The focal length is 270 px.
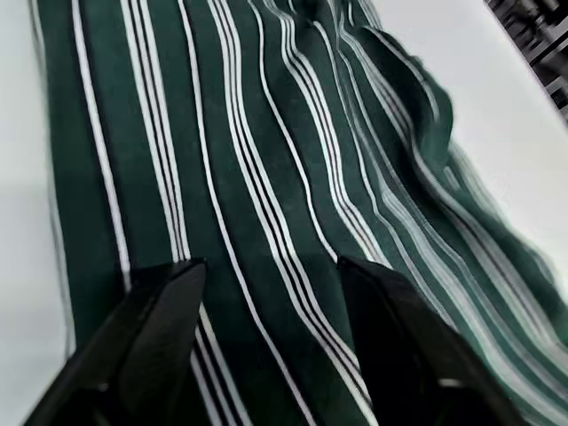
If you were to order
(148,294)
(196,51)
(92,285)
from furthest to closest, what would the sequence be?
(196,51)
(92,285)
(148,294)

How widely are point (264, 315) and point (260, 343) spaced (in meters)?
0.01

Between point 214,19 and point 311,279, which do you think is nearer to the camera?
point 311,279

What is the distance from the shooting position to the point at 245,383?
95mm

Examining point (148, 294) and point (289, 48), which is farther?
point (289, 48)

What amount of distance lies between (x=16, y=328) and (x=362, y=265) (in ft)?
0.38

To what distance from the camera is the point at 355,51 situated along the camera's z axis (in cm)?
19.8

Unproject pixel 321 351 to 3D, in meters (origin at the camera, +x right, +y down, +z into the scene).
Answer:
(0.016, 0.047, 0.106)

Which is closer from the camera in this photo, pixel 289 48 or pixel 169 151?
pixel 169 151

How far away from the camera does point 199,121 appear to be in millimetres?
125

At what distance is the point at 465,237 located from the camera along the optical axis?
171 millimetres

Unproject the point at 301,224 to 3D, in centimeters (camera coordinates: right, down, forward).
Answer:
(0.9, -0.4, 12.6)

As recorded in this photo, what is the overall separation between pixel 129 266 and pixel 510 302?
21.1 cm

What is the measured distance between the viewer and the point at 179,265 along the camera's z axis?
0.269 ft

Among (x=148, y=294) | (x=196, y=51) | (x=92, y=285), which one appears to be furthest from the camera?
(x=196, y=51)

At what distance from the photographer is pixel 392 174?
0.561 feet

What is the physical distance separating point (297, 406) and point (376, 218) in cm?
10.0

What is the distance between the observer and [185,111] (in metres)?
0.12

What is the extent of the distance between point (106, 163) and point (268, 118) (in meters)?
0.08

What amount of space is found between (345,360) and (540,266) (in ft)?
0.53

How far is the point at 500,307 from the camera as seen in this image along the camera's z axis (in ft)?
0.54

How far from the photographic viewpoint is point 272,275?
11.3 cm

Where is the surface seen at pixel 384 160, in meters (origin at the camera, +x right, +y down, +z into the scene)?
(0.066, -0.046, 0.172)
